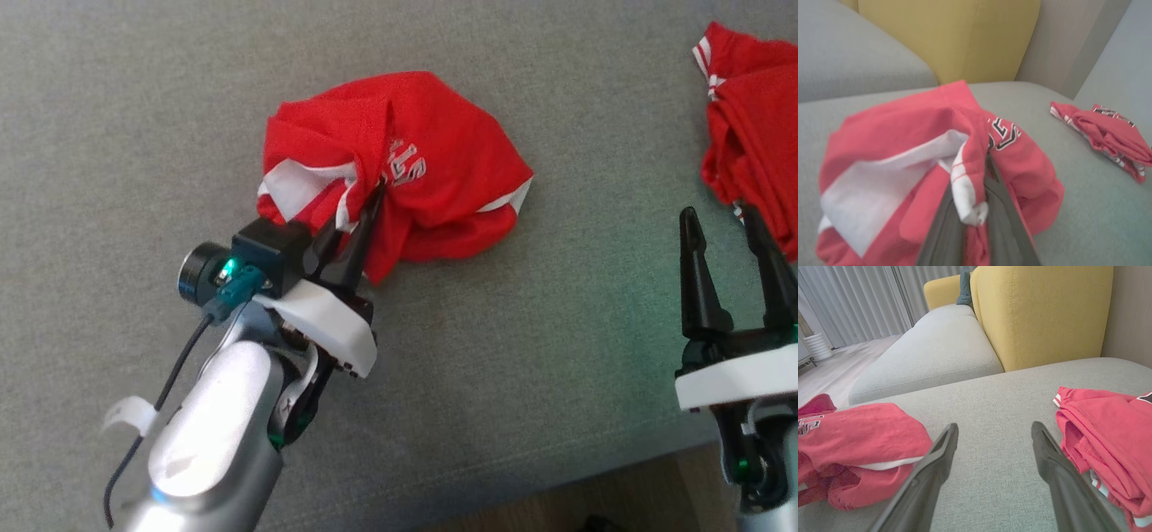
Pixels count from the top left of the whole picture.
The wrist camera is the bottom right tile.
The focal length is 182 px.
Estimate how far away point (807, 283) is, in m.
2.752
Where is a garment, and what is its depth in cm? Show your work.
Location: (859, 428)
Opposite edges: (843, 509), (844, 410)
Apparent size = √((844 - 843)² + (509 - 410)²) = 99 px
True size ≈ 10.7 cm
Distance from the camera = focal length · true size / apparent size = 182 · 10.7 / 99 = 19.7 cm
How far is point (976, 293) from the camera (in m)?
1.478
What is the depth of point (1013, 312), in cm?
48.9
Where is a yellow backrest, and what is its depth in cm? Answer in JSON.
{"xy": [1044, 314], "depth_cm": 48.1}
